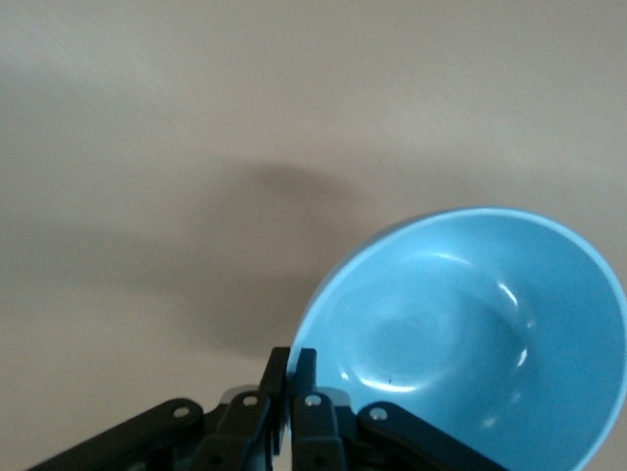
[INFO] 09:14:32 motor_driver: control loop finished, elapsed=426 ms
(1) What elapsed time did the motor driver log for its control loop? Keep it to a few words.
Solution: 426 ms
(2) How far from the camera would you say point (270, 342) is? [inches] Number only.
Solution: 10.9
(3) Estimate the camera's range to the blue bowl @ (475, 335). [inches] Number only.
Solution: 7.4
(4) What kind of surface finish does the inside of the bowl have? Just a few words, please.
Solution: Smooth and glossy
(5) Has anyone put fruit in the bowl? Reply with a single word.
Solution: No
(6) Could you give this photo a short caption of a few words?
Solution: Black gripper holding a blue bowl
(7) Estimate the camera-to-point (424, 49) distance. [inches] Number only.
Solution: 9.3
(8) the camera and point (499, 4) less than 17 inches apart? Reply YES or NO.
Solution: YES
